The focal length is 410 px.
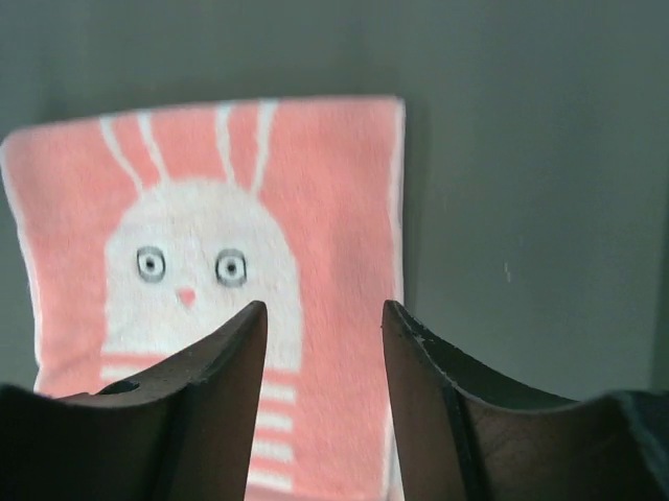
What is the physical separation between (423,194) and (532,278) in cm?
6.9

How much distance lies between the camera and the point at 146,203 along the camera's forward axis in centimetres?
24.7

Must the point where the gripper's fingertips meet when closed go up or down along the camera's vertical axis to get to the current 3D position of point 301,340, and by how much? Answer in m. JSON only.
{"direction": "down", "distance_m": 0.029}

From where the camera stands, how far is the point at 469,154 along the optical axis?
208mm

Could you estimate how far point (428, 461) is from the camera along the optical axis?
8.1cm

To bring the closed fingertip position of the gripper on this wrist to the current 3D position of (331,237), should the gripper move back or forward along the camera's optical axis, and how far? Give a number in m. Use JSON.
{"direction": "forward", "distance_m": 0.078}

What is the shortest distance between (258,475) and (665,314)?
234 mm

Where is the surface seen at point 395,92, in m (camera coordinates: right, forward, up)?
(0.032, 0.214, 0.085)

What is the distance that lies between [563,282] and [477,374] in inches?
5.80

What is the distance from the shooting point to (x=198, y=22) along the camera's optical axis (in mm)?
236

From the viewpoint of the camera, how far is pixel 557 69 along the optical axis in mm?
196

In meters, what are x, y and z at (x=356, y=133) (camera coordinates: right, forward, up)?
(0.012, 0.220, 0.065)

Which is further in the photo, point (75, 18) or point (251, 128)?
point (75, 18)

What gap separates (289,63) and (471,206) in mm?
126

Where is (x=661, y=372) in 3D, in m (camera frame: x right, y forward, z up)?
(0.158, 0.195, -0.057)

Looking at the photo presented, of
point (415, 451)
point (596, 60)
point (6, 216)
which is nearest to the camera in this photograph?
point (415, 451)

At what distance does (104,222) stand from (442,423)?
25.3cm

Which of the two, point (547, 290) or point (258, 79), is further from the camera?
point (258, 79)

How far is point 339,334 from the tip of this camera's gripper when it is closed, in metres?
0.082

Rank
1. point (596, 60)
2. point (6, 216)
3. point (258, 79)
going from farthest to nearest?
point (6, 216), point (258, 79), point (596, 60)

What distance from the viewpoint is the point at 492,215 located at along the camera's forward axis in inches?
8.17

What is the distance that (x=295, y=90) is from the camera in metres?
0.226

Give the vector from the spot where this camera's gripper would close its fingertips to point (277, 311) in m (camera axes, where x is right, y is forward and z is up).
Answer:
(-0.028, 0.082, -0.012)

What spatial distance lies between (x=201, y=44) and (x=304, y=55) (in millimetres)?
64

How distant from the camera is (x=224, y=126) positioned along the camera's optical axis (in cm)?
23.3

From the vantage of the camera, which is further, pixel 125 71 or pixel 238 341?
pixel 125 71

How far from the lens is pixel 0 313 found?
0.285m
